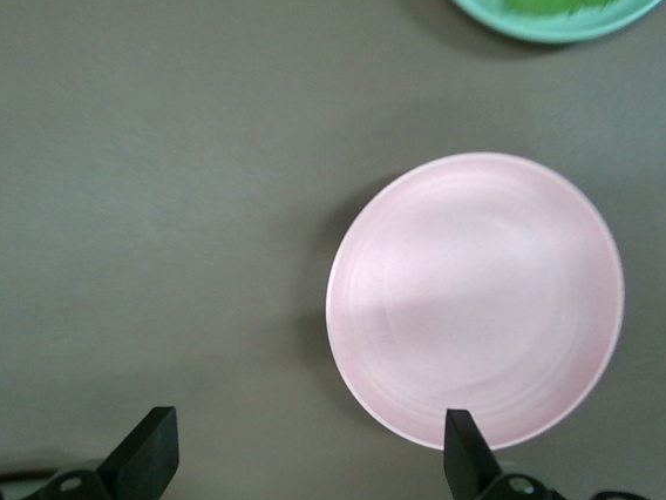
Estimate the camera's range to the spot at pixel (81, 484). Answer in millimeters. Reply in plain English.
In camera coordinates, the spot at pixel (81, 484) has a depth of 104 millimetres.
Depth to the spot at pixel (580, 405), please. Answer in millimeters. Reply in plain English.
Relative to the camera, the spot at pixel (580, 405) sits at a depth of 340 millimetres.
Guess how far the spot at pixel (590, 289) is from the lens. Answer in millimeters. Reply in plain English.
The camera's distance to the spot at pixel (590, 289) comes out to 311 millimetres.
